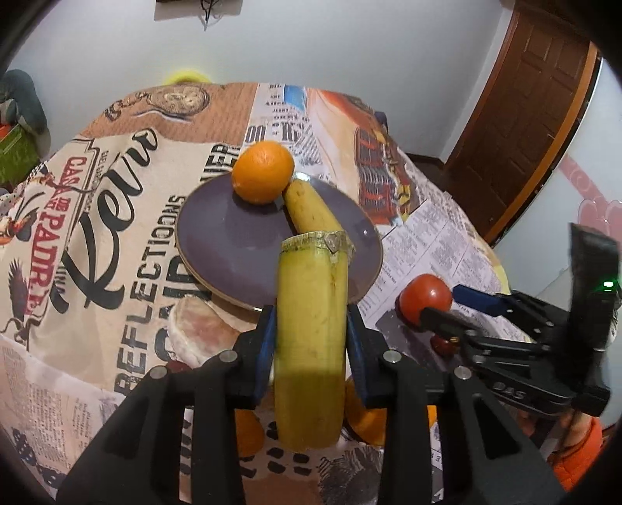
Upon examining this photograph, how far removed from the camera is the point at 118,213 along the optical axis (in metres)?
0.192

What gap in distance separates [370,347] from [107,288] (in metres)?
0.203

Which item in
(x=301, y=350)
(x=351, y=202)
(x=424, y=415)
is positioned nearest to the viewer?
(x=424, y=415)

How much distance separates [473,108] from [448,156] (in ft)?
1.815

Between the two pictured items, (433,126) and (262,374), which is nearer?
(262,374)

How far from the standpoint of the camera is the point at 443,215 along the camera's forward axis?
31.8 centimetres

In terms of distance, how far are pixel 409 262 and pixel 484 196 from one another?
6.427 ft

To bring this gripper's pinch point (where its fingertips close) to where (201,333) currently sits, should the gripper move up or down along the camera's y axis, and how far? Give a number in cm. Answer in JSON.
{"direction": "down", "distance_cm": 1.9}

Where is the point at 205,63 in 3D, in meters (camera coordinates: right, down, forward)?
(-0.507, -0.900, 0.801)

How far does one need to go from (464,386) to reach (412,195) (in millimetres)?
313

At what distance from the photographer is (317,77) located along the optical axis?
1.069 m

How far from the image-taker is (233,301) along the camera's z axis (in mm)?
149

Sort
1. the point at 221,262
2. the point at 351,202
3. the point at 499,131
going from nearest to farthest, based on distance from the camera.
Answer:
the point at 221,262 → the point at 351,202 → the point at 499,131

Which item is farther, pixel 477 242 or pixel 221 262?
pixel 477 242

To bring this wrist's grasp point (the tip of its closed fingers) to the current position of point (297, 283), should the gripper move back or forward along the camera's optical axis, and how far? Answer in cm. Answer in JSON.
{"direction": "back", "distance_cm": 2.6}

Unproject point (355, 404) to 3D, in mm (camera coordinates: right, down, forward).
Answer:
(25, 88, 115)

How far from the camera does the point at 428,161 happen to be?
6.329 feet

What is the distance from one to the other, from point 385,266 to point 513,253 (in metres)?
1.243

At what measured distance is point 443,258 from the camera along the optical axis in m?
0.261

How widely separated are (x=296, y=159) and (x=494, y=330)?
1.120 ft

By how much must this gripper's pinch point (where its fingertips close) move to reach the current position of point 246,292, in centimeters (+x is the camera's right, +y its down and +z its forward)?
(-4.6, -0.5, 3.4)

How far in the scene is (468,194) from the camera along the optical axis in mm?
1744

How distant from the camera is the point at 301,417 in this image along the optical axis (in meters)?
0.091

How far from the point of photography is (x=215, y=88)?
1.300 feet

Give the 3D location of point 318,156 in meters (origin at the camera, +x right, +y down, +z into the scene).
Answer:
(0.011, -0.137, 0.330)

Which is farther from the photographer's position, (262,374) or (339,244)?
(339,244)

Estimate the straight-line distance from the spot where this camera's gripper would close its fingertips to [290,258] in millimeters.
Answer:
39
